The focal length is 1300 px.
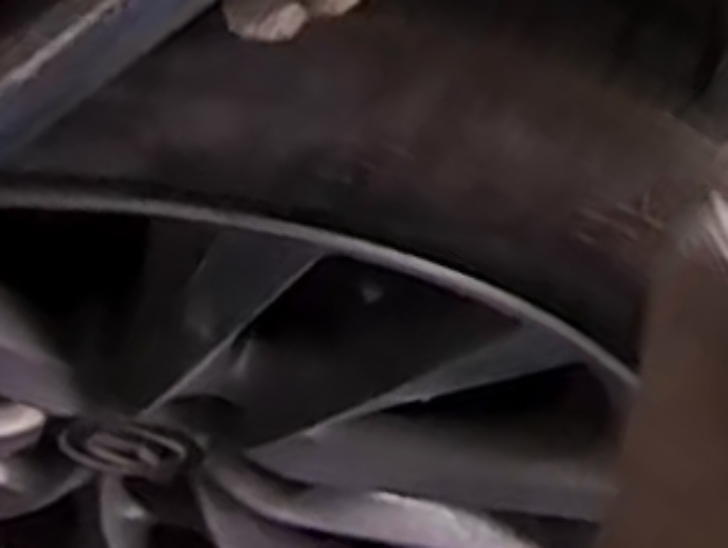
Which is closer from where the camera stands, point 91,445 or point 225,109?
point 225,109

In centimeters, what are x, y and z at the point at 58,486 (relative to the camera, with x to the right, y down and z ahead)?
(-13.8, 9.6, 58.2)

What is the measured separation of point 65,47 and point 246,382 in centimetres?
24.1

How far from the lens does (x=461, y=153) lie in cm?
31.2

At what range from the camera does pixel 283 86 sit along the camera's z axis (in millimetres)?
293

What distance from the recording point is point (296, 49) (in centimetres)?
28.6

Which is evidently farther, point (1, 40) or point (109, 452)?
point (109, 452)

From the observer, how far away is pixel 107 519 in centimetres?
60.6

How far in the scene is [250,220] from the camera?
1.171 ft

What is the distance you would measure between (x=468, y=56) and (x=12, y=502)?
372mm

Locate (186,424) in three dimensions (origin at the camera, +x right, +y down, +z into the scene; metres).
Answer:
(-0.073, 0.061, 0.528)

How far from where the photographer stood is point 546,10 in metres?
0.298

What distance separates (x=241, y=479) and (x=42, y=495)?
3.61 inches

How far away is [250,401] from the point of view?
48.6 centimetres

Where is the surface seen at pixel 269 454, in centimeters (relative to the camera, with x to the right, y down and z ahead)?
(-3.9, 7.3, 52.9)

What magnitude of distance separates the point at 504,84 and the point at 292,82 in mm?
51

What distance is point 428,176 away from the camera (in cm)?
31.6

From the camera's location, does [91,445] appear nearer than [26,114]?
No

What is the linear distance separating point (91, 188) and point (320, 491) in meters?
0.261

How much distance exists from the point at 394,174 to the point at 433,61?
0.032 m

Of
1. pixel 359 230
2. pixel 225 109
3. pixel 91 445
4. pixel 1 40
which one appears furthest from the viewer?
pixel 91 445

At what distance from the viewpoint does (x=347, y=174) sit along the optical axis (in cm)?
31.5

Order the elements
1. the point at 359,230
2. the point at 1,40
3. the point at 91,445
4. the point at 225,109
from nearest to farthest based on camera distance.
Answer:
the point at 1,40
the point at 225,109
the point at 359,230
the point at 91,445
